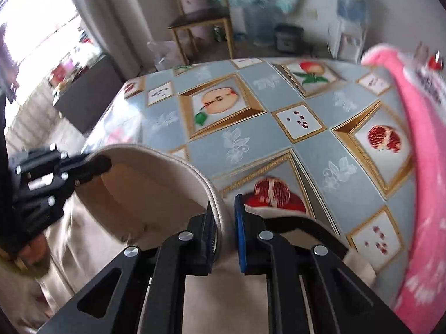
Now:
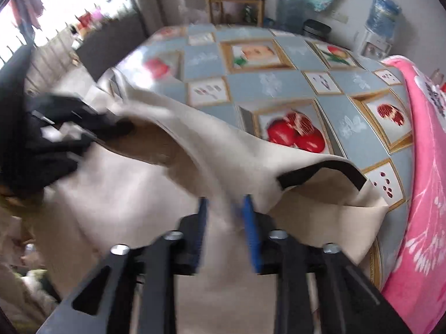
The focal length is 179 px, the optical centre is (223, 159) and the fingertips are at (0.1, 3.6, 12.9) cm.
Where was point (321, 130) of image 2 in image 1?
[301, 195]
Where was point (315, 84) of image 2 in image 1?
[290, 127]
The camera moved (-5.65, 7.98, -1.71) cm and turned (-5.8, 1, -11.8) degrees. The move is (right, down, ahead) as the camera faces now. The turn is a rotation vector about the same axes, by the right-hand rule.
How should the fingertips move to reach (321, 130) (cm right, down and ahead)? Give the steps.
In image 1: (301, 195)
Lens distortion: too large to triangulate
Depth by eye: about 22.1 cm
Right of the camera: about 13.7 cm
Down from the camera: about -4.0 cm
Offset = (right, down, depth) - fingertips = (13.7, -4.0, 22.1) - (0.1, 3.6, 12.9) = (13.6, -7.6, 9.2) cm
Is that point where the fingertips would close? no
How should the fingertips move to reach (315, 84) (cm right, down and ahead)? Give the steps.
In image 1: (290, 127)
Lens distortion: too large to triangulate
Depth by eye: about 26.5 cm
Right of the camera: about 16.2 cm
Down from the camera: about -13.2 cm
Offset = (right, down, depth) - fingertips = (16.2, -13.2, 26.5) - (0.1, 3.6, 12.9) = (16.1, -16.8, 13.6) cm
Is that point where the fingertips would close? no
